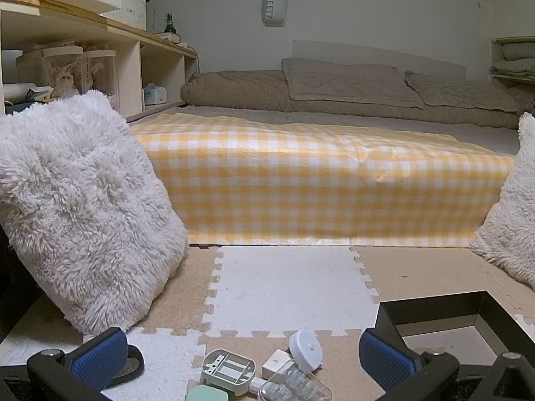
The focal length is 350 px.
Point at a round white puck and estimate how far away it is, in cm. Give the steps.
Pixel: (306, 345)
Edges: (297, 331), (315, 371)
Size in the image = √((315 - 297)² + (371 - 331)²) = 44 px
Physical size ≈ 5.7 cm
Distance from the camera = focal length · physical size / size in the image = 350 · 5.7 / 44 = 45.3 cm
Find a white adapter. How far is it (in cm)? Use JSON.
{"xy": [273, 367], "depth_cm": 42.3}
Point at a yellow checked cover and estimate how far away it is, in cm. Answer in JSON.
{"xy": [319, 178], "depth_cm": 67.2}
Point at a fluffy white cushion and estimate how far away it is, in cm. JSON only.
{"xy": [74, 211], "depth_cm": 43.4}
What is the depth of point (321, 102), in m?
1.610
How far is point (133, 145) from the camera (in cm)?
59.9
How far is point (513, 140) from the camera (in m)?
1.425
